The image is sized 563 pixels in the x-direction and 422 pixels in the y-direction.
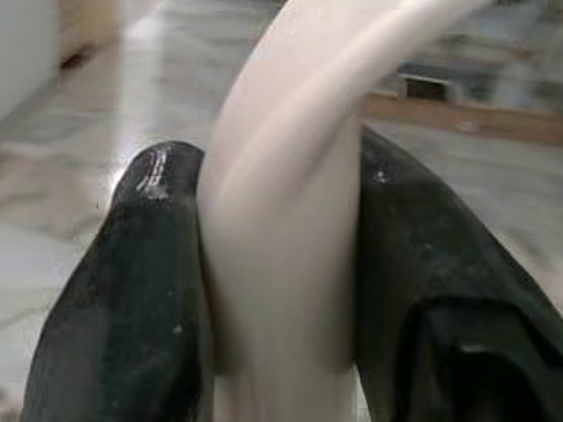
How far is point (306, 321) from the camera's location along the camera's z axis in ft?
0.247

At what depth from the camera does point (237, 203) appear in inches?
2.58

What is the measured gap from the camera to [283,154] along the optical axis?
0.063m

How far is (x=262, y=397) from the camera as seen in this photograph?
0.083 m

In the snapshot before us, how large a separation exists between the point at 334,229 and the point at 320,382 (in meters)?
0.025

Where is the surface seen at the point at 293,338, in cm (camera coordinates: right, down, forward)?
(0.1, 1.5, 7.7)

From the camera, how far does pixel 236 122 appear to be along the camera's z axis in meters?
0.066

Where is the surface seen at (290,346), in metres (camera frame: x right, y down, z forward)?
(0.001, 0.016, 0.077)

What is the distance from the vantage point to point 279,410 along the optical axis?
85mm

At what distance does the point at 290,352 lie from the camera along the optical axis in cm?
7.8

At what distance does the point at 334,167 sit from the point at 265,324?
0.021 metres

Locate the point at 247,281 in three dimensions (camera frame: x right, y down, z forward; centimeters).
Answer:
(-0.4, 0.8, 7.0)

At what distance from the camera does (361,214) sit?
0.073 meters

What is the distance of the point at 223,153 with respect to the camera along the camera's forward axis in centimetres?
6.7
